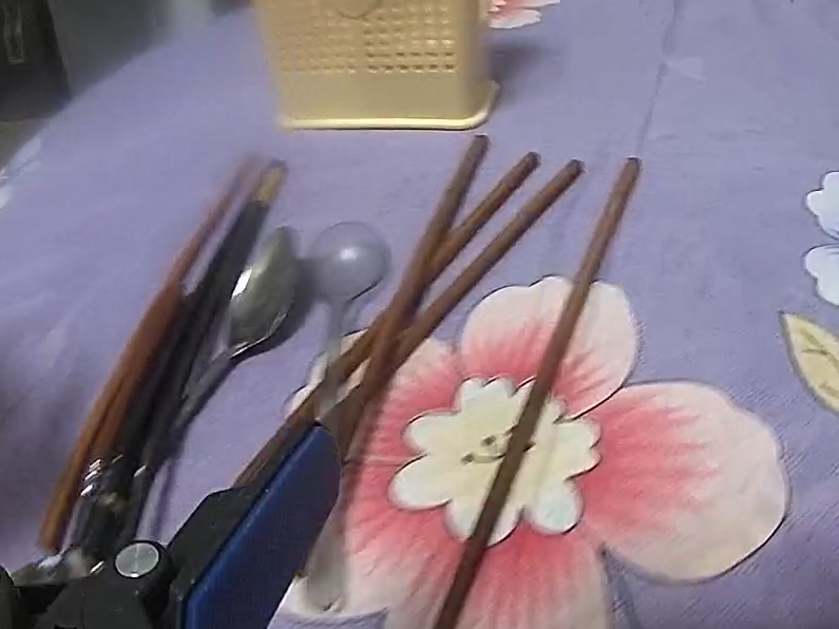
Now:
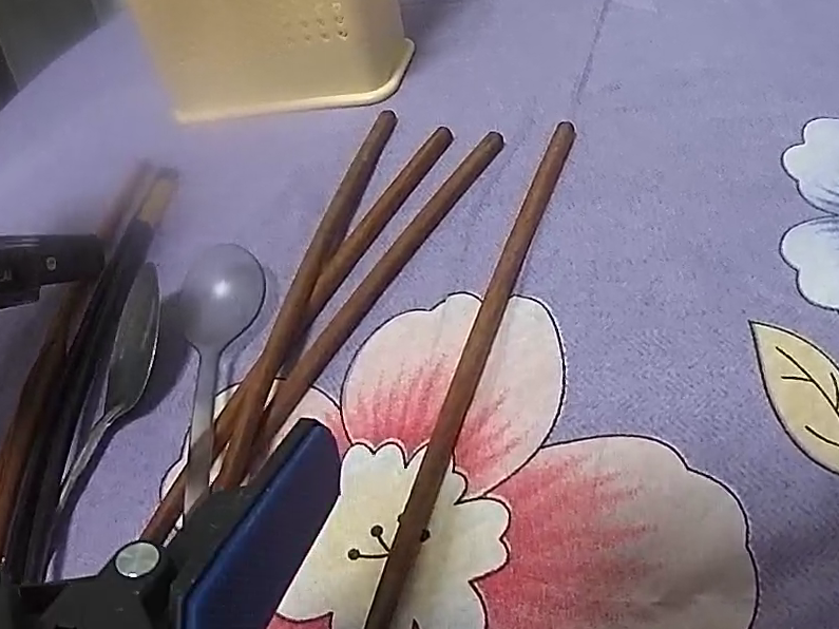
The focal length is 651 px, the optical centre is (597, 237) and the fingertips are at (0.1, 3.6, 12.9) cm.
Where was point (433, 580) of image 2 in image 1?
[537, 477]
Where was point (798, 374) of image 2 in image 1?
[816, 348]
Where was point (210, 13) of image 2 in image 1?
[334, 33]
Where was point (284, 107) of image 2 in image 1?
[385, 123]
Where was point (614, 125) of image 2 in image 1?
[672, 165]
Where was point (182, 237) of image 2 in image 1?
[295, 217]
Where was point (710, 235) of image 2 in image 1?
[749, 250]
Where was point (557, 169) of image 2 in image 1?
[627, 192]
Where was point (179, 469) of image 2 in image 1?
[308, 390]
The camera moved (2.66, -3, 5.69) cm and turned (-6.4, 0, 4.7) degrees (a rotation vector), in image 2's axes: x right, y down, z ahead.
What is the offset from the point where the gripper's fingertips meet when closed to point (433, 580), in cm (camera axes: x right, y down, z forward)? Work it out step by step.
Same point in image 1: (537, 477)
Lens distortion: too large to triangulate
Estimated depth ≈ 13.8 cm
Right of the camera ≈ -4.0 cm
Down from the camera ≈ 8.3 cm
From the fingertips = (right, down, depth) - fingertips = (-4.0, 8.3, 13.8) - (0.1, 3.6, 12.9) = (-4.1, 4.7, 0.9) cm
Would closing now pinch that exact spot? no
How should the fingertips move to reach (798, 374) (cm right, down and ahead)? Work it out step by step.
Same point in image 1: (816, 348)
Lens distortion: small
With the camera's turn undone = (816, 348) rotated by (6.4, 0, -4.7) degrees = (819, 256)
Disparity in y = 256 - 374 = -118 px
Pixels from centre = 256 - 237 = 19 px
Depth = (focal length × move down - pixels from centre × move ahead) / disparity = (651 × (-3) - 19 × 5.69) / (-118) = (-1953 - 108.11) / (-118) = -2061.11 / (-118) = 17.5 cm
Right of the camera ≈ 5.7 cm
Down from the camera ≈ 3.9 cm
From the fingertips = (right, down, depth) - fingertips = (5.7, 3.9, 17.5) - (0.1, 3.6, 12.9) = (5.6, 0.3, 4.6) cm
Would closing now pinch that exact spot? no
